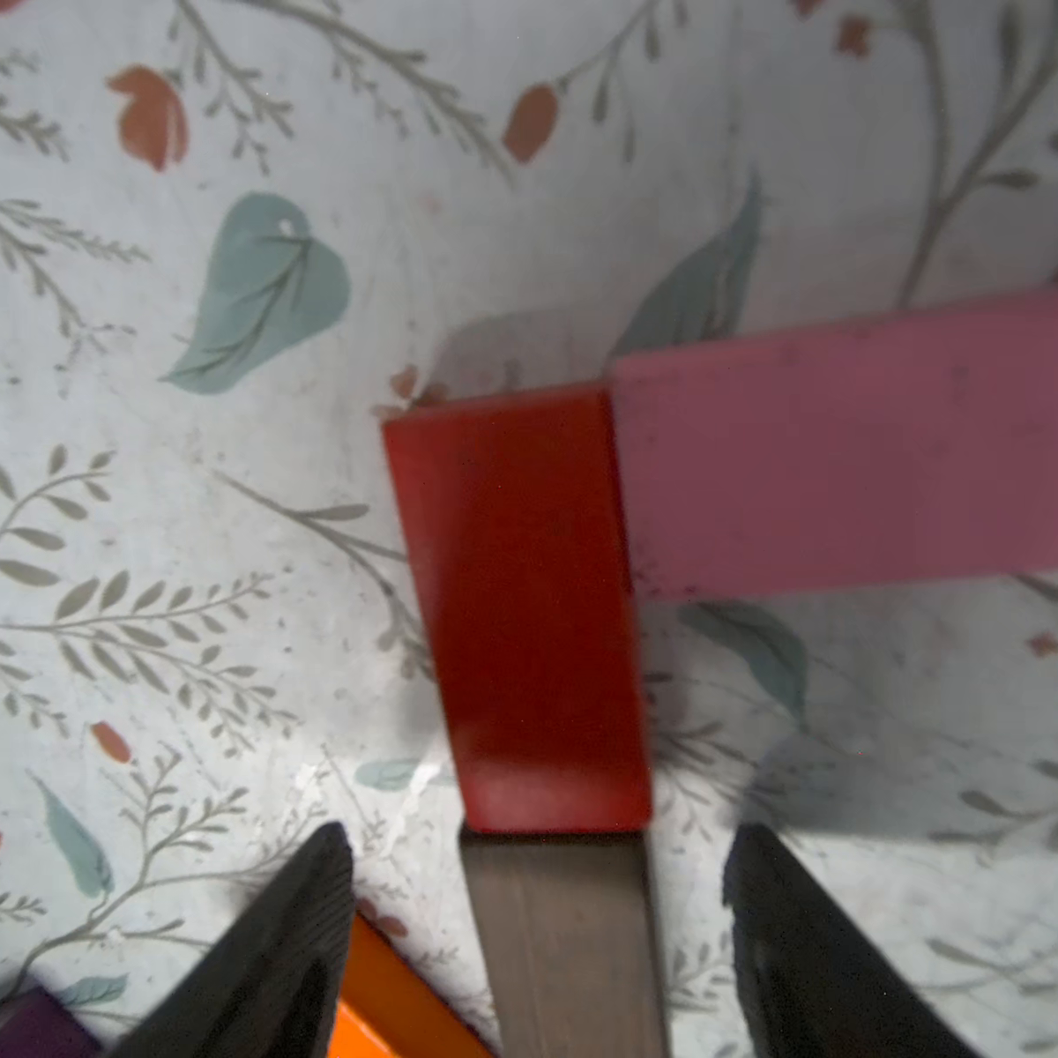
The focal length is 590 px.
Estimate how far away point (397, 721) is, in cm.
10.6
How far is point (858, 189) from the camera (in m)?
0.071
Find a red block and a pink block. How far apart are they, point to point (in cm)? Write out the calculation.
Red block: at (500, 465), depth: about 7.3 cm
Pink block: at (976, 438), depth: about 6.3 cm
Difference across the image: about 5.2 cm
Depth difference = 7.3 - 6.3 = 1.0 cm
Distance = sqrt(difference across the image^2 + depth difference^2) = sqrt(5.2^2 + 1.0^2) = 5.3 cm
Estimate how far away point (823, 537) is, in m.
0.069
